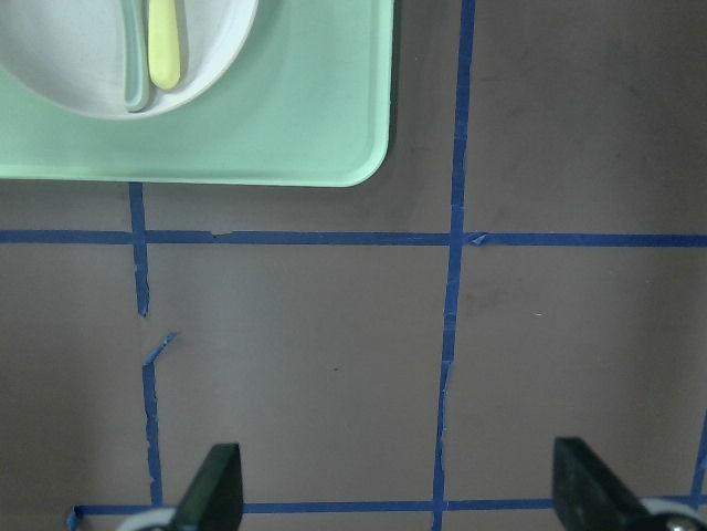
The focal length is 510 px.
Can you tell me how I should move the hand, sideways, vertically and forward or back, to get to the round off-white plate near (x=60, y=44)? 22.0 cm left, 19.1 cm up and 21.4 cm forward.
